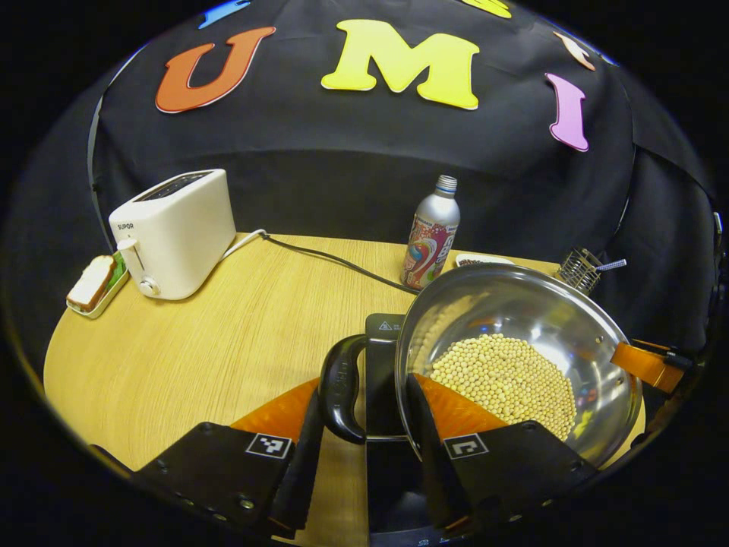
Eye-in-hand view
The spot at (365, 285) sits 34.4cm from the camera.
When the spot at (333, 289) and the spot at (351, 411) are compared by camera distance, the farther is the spot at (333, 289).
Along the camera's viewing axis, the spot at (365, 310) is 30.4cm out.
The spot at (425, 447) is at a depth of 7.4cm.
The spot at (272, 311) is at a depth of 28.0cm.
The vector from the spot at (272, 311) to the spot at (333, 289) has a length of 9.0cm.
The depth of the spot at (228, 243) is 38.3cm.
